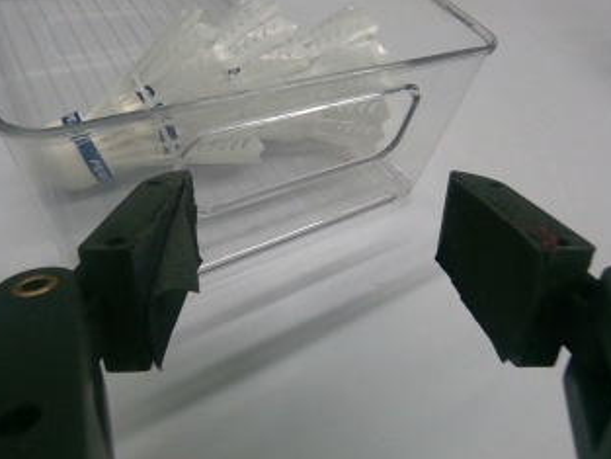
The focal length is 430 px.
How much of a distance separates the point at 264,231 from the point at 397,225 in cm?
6.2

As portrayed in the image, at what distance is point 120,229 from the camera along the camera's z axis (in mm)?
77

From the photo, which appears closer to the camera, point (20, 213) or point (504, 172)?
point (20, 213)

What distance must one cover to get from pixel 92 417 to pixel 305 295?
0.386 ft

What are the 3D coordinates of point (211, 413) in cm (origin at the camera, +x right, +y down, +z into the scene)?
(-3.0, 5.8, 13.3)

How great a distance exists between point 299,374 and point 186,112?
0.308 feet

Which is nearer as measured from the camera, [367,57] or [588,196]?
[367,57]

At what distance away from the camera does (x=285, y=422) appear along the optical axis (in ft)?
0.45

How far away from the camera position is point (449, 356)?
0.16m

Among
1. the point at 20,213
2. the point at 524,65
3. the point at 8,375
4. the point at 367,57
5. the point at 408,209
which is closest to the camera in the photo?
the point at 8,375

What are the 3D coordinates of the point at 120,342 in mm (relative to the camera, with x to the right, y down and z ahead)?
(-34, 21, 78)

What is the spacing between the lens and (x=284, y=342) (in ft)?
0.50

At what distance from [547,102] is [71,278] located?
0.32 m

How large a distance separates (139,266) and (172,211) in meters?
0.02

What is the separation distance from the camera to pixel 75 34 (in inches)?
9.44

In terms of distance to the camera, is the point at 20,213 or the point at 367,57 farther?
the point at 367,57

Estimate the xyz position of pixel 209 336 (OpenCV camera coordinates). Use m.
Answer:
(-0.034, 0.038, 0.148)

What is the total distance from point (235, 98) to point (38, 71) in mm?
170

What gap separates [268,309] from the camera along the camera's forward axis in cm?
15.9

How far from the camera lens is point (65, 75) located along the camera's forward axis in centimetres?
21.6

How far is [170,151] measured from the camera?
0.321 feet

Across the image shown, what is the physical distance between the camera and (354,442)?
13.6 centimetres

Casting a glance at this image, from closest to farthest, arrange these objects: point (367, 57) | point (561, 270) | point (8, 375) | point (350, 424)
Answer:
point (8, 375) → point (561, 270) → point (350, 424) → point (367, 57)
